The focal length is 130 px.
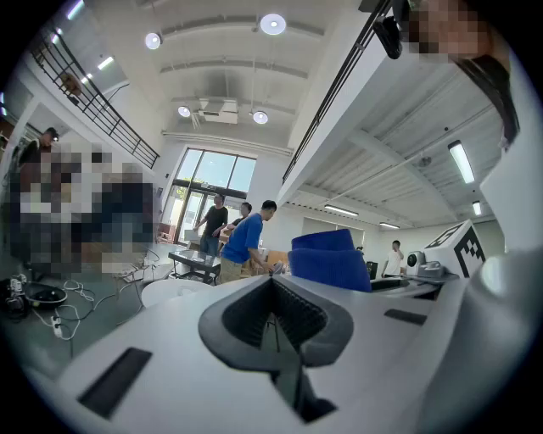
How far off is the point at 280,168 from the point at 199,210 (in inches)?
149.42

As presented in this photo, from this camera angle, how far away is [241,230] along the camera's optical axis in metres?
1.36

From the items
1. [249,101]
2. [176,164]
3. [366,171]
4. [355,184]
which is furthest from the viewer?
[176,164]

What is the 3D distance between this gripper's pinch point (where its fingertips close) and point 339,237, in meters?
0.09

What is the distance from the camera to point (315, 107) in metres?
2.82

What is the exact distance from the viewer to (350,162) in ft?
6.29

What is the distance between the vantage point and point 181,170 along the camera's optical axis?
198.71 inches

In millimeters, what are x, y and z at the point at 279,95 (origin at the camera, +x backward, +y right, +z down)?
(-3534, 330, -4194)

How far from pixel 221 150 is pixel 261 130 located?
2.04 metres

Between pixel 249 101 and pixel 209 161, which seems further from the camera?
pixel 209 161

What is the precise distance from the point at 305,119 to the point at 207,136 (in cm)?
395.2

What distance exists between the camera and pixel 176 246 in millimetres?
4261

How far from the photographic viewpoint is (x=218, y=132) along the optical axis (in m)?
4.79

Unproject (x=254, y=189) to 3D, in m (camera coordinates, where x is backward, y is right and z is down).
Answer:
(-5.014, -0.606, -0.993)

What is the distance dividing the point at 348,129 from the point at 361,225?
18.269 ft

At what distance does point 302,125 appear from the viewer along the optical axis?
3.75 meters

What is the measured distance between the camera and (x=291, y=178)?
9.476 feet

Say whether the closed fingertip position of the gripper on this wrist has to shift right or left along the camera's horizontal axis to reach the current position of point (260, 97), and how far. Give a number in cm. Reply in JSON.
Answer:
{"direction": "left", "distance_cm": 34.8}

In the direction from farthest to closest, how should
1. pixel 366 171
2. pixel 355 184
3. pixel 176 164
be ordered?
pixel 176 164, pixel 355 184, pixel 366 171

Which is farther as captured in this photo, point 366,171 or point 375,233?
point 375,233

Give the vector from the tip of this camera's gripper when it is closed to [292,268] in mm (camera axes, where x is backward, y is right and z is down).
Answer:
(-44, 20, 15)

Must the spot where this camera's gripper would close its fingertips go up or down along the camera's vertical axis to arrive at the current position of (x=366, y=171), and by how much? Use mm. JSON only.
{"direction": "up", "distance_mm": 845}

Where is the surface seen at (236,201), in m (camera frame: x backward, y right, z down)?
(-5.107, -1.382, -0.532)

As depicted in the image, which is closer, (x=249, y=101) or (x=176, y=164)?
(x=249, y=101)

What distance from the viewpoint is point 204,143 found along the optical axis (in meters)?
5.03

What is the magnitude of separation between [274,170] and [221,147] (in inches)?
102.27

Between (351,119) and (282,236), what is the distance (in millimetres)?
4187
